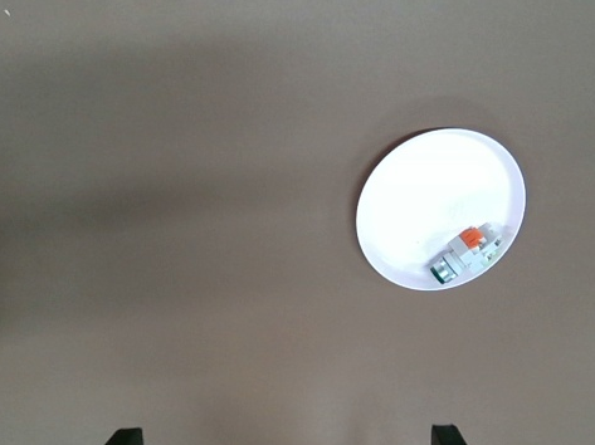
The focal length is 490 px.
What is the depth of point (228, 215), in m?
0.516
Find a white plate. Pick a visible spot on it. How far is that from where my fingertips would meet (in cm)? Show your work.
Where the fingertips would meet: pixel (287, 435), depth ≈ 16.4 cm
White plate: pixel (447, 181), depth ≈ 51.9 cm
Ahead = object depth - fingertip depth = 51.9 - 16.4 = 35.5 cm
Right of the fingertips ≈ 14.6 cm
Down from the fingertips ≈ -14.2 cm
Total distance = √(ahead² + right² + down²) = √(35.5² + 14.6² + (-14.2)²) = 40.9 cm
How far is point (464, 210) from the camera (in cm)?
53.6
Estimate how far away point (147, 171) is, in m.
0.487
